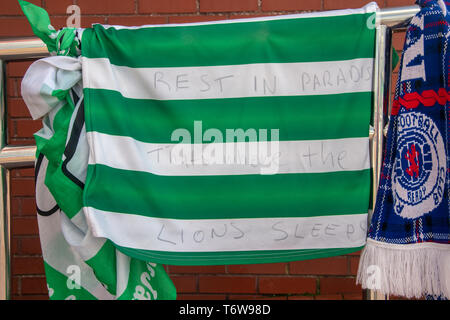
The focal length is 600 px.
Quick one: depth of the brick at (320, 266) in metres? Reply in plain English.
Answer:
2.10 metres from the camera.
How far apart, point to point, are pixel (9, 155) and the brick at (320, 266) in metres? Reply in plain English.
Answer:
Somewhere around 1.15 metres.
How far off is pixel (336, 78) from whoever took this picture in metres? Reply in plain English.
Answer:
Approximately 1.40 metres.
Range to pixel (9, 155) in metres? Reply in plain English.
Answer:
It's about 1.43 metres away.
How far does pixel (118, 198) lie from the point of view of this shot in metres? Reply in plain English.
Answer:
1.41 metres from the camera.
